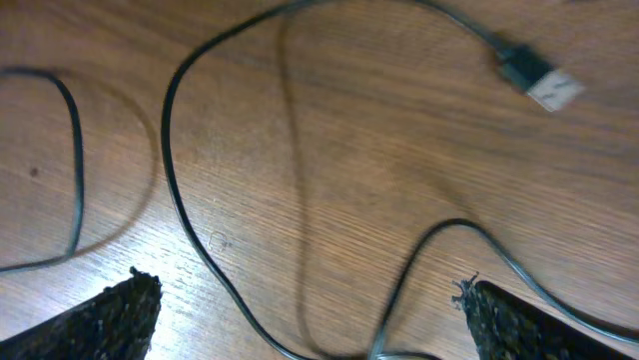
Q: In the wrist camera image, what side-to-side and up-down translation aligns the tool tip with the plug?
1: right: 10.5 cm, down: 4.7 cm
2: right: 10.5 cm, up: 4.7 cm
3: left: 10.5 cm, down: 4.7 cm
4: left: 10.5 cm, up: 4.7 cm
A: 2: right: 10.5 cm, up: 4.7 cm
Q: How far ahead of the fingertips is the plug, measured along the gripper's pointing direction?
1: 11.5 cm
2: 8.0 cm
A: 2: 8.0 cm
